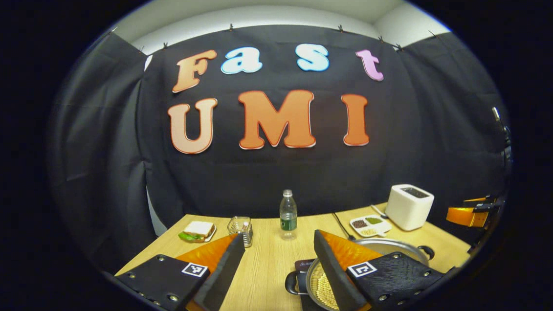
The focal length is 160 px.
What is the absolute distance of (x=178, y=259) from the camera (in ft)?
0.231

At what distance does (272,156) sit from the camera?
2.428ft

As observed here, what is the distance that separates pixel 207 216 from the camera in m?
0.775

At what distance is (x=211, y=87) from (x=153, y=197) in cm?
78.0

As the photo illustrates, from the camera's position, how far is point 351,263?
7.1cm

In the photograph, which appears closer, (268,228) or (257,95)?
(268,228)

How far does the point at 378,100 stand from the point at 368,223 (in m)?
0.757

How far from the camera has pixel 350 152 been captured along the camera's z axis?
0.755 m

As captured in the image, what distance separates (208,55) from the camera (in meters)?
0.670

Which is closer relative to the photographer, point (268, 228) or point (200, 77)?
point (268, 228)

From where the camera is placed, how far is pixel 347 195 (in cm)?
77.9

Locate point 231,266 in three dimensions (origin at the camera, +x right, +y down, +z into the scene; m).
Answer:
(-0.036, 0.100, 0.091)

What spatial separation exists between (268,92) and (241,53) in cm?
35.0

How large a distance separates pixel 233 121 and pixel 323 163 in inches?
19.73

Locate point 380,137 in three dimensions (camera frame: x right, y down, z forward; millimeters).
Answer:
(601, -120, 754)

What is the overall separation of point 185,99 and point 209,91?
150 mm

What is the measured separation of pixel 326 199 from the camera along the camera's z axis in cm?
77.6

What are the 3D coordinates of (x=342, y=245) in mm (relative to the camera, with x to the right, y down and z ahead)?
(55, 85, 102)

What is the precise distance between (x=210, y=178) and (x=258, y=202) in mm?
283

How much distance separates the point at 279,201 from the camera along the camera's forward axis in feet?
2.514

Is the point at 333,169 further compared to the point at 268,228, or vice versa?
the point at 333,169
